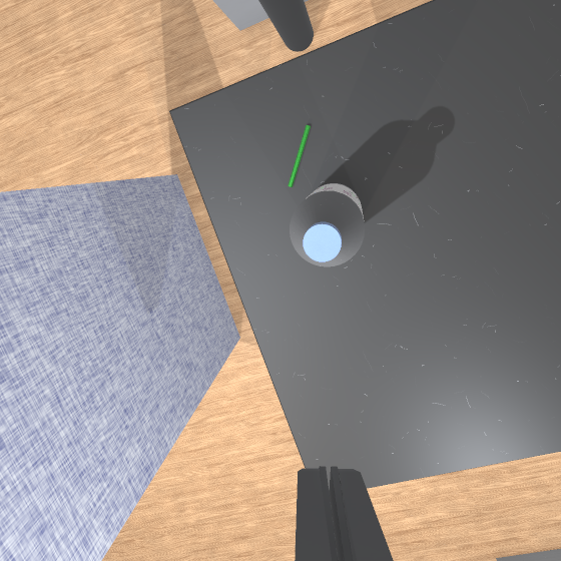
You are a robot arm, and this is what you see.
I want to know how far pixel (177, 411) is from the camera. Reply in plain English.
Around 1077 millimetres.
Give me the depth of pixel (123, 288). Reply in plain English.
The depth is 1013 millimetres.
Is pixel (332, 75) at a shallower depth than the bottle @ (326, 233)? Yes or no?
no
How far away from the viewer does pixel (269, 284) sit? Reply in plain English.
It's about 603 millimetres away.
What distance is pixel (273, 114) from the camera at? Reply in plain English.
548 millimetres from the camera.
